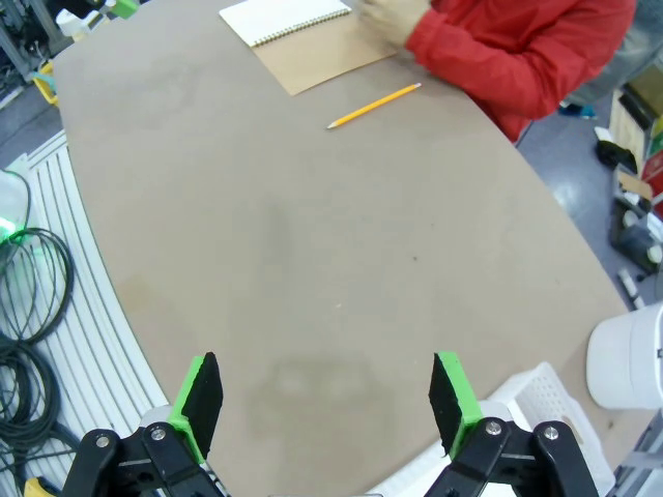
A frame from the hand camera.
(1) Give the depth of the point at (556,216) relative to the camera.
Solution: 49.5 cm
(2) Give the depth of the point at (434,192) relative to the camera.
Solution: 49.3 cm
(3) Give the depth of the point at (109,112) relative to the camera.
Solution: 51.1 cm
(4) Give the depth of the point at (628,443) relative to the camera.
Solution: 39.0 cm
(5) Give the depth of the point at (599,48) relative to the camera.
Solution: 42.2 cm
